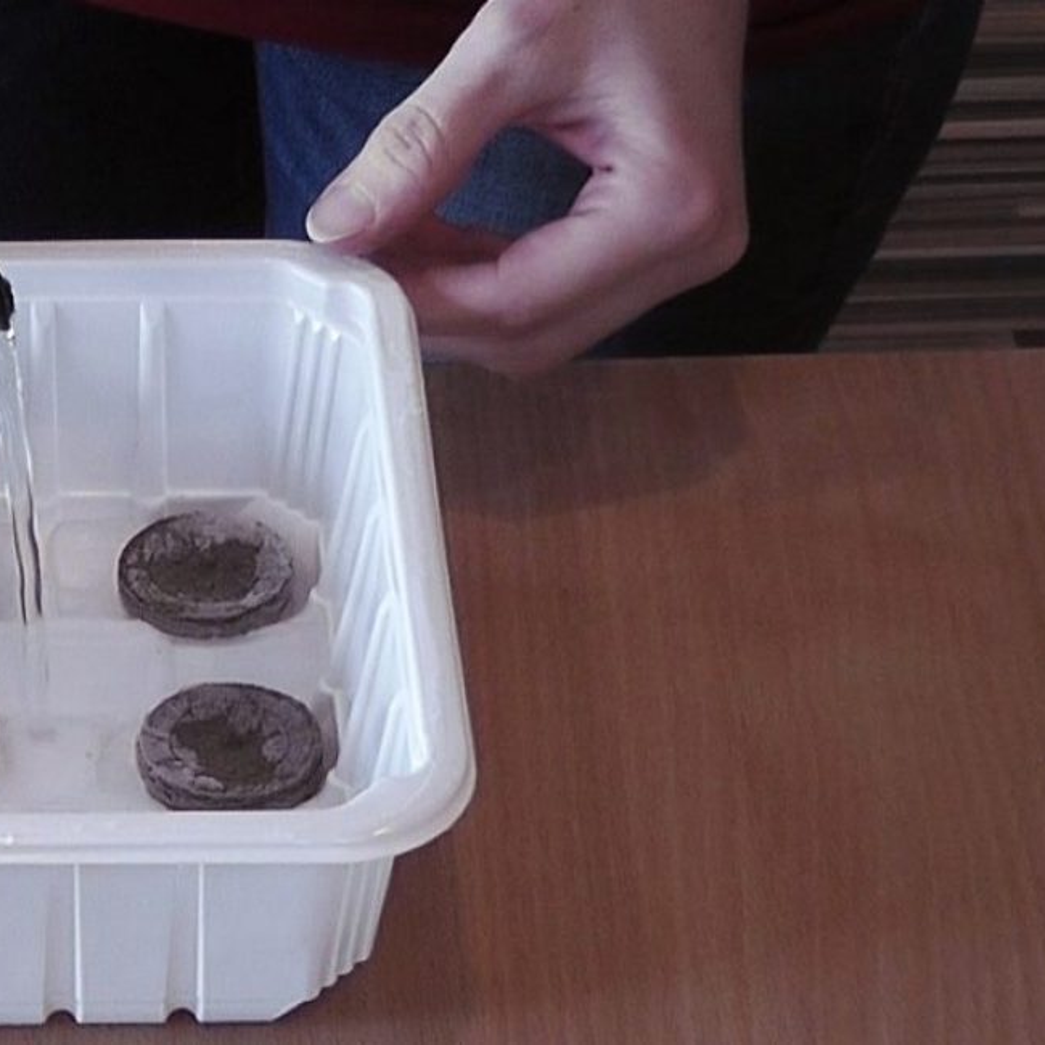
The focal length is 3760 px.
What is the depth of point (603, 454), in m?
0.861
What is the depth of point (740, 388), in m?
0.877
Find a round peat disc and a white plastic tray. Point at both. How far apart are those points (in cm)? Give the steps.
Round peat disc: at (232, 749), depth ≈ 78.7 cm
White plastic tray: at (63, 780), depth ≈ 79.8 cm
Difference across the image ≈ 3.6 cm
Depth difference = 79.8 - 78.7 = 1.1 cm
Total distance = sqrt(difference across the image^2 + depth difference^2) = sqrt(3.6^2 + 1.1^2) = 3.8 cm
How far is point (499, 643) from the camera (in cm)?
82.6
